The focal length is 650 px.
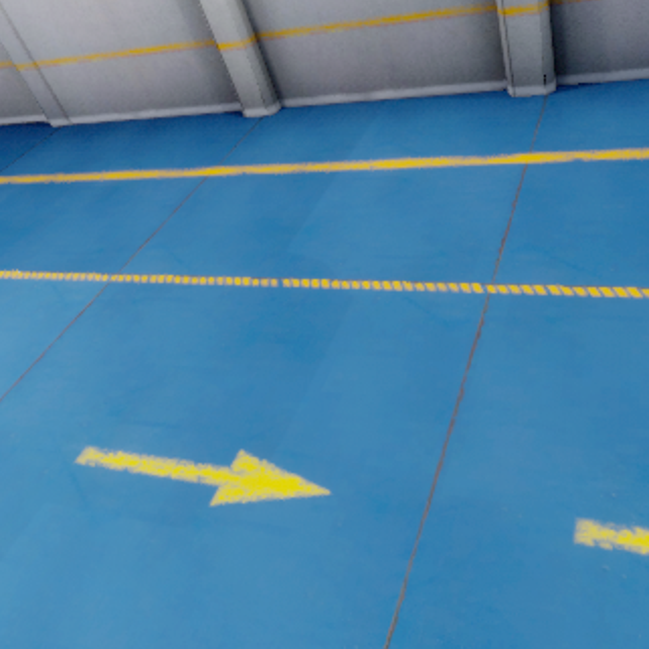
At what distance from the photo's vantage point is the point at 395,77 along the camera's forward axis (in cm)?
821

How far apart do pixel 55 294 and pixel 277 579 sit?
4.44 m

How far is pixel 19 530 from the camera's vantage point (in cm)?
493

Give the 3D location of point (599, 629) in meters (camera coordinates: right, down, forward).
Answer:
(1.38, 1.50, 3.18)

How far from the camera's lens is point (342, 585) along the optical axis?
12.5ft

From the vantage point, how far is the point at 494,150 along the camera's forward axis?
22.1 feet

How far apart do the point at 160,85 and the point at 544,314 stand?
742 cm

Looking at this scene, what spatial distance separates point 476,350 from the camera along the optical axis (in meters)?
4.75

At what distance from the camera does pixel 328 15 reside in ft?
26.1

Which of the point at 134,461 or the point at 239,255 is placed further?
the point at 239,255

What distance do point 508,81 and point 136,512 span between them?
20.1 ft

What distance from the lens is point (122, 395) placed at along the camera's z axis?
5650mm

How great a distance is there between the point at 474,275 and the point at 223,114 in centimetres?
581

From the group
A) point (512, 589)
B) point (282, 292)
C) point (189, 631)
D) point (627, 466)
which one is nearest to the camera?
point (512, 589)

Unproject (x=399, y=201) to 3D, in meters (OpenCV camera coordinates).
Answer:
(0.80, -1.29, 6.55)

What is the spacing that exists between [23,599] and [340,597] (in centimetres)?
208

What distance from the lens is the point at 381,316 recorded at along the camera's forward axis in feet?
17.6

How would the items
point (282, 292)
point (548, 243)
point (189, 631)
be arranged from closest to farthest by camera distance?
1. point (189, 631)
2. point (548, 243)
3. point (282, 292)

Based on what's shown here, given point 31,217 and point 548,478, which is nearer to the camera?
point 548,478

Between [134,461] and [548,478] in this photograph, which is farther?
[134,461]

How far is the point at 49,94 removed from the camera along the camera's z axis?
10837mm

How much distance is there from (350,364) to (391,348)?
1.10ft

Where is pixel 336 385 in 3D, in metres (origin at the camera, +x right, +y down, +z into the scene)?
(0.12, 0.44, 4.95)
